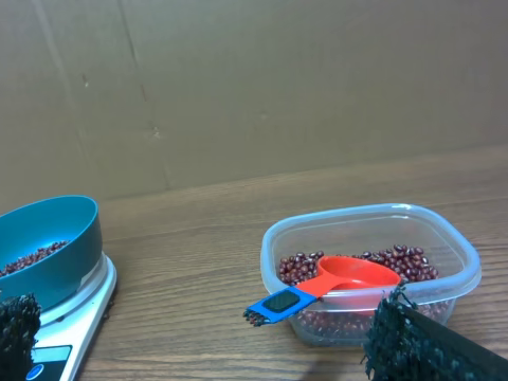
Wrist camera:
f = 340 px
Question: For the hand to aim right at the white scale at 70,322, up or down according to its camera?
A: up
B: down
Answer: B

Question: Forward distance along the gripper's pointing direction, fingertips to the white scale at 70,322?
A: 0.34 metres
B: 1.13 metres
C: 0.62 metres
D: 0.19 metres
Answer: D

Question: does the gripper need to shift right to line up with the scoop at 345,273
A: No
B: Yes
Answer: B

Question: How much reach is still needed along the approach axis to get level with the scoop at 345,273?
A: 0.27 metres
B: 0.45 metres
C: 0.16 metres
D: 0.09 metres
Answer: C

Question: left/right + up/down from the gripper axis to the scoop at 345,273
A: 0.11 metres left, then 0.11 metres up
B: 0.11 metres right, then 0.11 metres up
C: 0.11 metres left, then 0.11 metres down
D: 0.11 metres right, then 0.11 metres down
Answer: D

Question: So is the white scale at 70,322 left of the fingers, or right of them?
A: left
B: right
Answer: A

